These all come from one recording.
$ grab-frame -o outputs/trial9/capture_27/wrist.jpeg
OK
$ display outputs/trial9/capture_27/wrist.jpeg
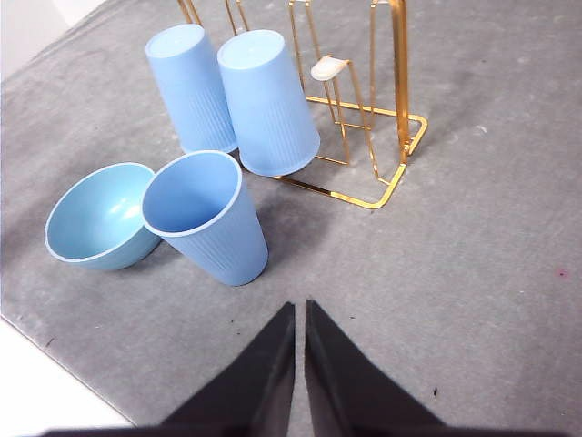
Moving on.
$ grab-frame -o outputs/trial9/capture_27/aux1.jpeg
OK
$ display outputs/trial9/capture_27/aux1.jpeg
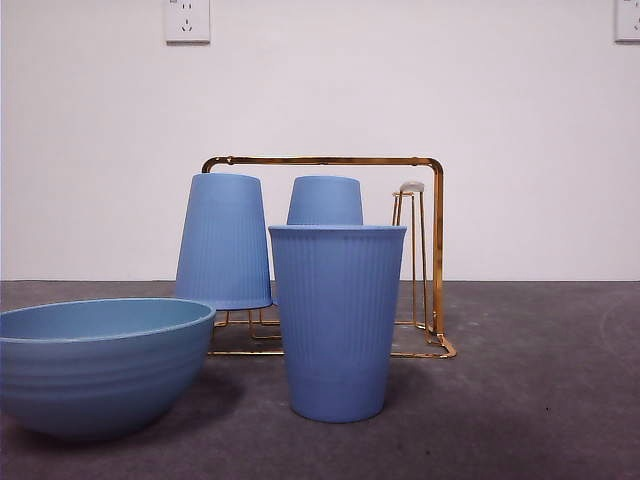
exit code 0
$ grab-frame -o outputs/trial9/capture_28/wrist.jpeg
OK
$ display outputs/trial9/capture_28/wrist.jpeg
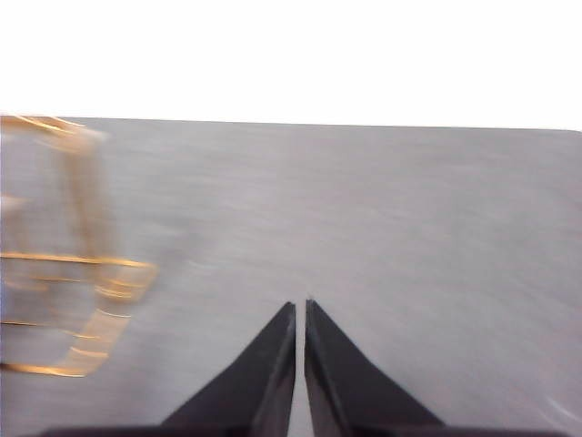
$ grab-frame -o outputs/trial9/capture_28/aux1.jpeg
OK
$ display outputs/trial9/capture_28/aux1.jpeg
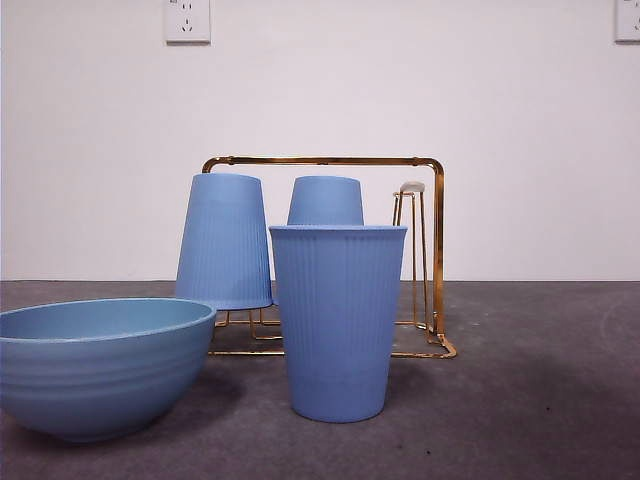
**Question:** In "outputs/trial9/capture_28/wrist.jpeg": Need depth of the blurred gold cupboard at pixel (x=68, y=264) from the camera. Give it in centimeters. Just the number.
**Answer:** 41.9

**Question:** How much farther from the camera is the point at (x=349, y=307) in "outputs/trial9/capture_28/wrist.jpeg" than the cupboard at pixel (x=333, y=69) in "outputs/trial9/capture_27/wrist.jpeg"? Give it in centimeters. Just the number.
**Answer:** 6.5

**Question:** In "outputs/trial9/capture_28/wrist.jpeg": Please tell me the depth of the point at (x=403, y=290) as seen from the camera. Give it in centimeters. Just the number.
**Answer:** 38.1

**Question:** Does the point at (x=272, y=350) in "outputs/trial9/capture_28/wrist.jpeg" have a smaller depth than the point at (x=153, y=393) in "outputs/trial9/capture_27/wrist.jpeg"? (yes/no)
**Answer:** yes

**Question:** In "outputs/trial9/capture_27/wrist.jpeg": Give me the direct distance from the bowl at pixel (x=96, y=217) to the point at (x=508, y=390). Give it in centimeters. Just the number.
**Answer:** 41.3

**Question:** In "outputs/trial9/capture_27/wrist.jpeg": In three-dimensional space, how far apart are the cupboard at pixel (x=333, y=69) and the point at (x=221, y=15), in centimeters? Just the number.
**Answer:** 50.6

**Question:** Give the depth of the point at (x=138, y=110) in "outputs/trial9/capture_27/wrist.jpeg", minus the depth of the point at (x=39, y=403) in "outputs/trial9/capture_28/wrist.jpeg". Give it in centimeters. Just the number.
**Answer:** 31.3

